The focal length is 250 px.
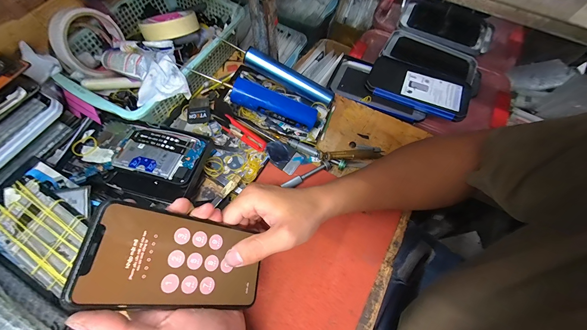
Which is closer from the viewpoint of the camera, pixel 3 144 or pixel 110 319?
pixel 110 319

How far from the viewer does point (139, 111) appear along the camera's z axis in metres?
0.337

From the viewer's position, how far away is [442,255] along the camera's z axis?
48.7cm

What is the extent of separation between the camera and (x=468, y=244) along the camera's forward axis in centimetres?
79.5

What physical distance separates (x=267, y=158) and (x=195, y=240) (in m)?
0.174

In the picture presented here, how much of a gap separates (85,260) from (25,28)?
35.9 centimetres

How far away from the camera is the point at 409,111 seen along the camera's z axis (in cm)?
44.2

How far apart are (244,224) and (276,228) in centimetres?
6.2

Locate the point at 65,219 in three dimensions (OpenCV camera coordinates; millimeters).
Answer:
(-246, 59, 274)

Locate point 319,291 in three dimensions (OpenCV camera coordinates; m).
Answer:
(0.032, 0.157, 0.315)

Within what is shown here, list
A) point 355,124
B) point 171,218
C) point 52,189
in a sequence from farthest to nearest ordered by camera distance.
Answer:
point 355,124, point 52,189, point 171,218

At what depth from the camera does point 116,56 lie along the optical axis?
385 millimetres

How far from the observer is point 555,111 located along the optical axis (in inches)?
19.25

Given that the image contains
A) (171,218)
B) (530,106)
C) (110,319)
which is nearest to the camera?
(110,319)

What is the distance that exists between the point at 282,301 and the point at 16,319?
0.242 m

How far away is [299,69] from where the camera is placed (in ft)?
1.968

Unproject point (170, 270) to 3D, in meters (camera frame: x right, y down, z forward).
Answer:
(-0.103, 0.089, 0.214)

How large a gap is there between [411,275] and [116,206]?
0.485 m

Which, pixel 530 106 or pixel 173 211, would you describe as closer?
pixel 173 211

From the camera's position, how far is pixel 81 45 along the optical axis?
39.5 cm

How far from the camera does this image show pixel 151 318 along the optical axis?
0.199 meters

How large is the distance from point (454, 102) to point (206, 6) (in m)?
0.469

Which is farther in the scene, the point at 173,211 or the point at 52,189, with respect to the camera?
the point at 52,189
